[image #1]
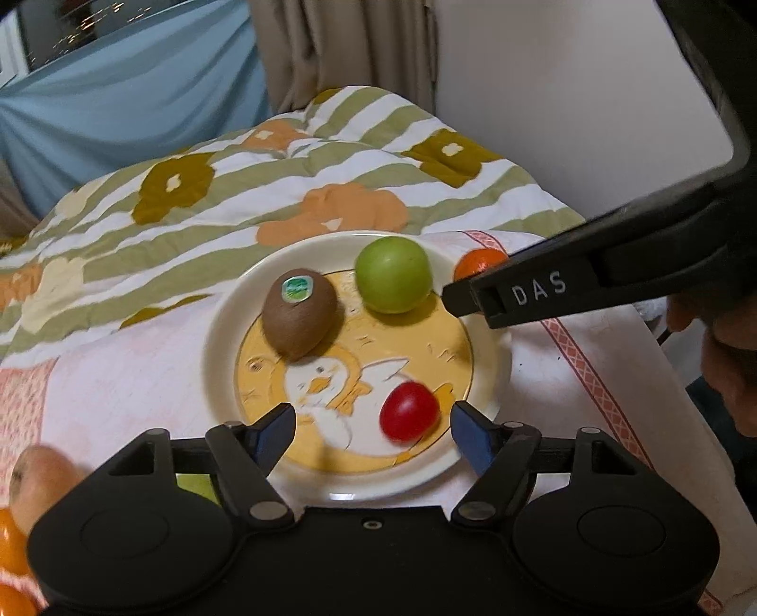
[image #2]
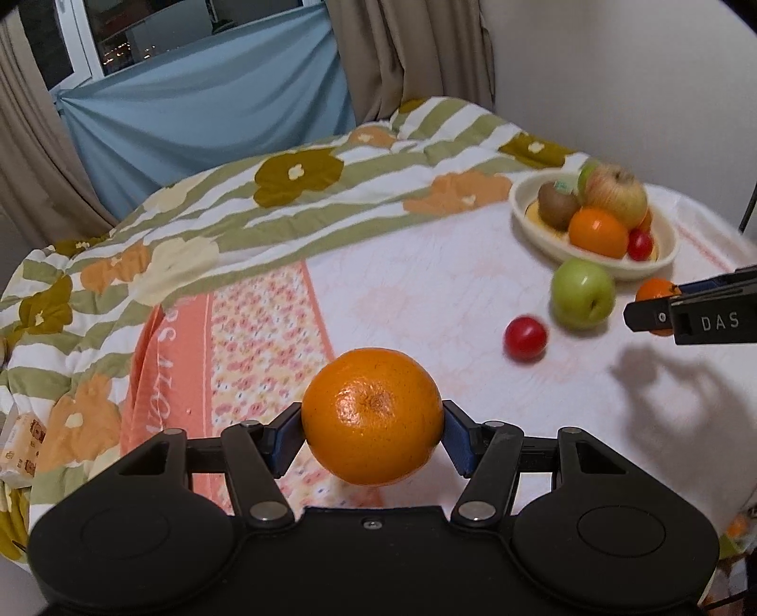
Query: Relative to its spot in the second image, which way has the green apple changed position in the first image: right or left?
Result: left
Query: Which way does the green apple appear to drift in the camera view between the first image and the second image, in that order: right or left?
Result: right
